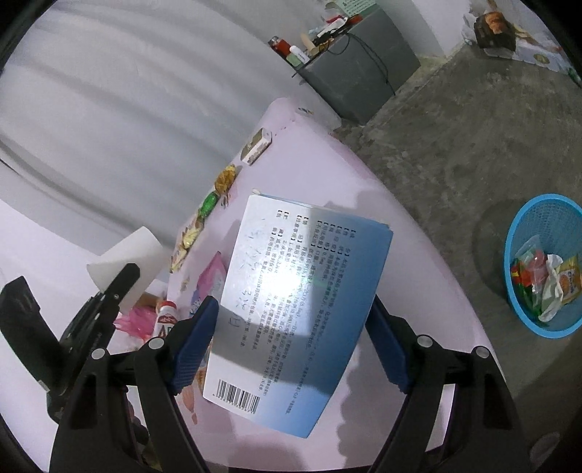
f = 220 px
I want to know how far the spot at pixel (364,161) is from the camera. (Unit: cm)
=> 88.0 cm
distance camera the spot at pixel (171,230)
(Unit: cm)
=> 126.0 cm
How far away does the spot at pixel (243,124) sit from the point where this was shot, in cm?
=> 96.9 cm
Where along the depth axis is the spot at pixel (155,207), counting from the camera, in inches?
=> 44.2 in
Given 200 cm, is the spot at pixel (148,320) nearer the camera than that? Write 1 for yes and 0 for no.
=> 1
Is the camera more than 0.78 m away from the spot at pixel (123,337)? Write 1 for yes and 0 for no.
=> 1
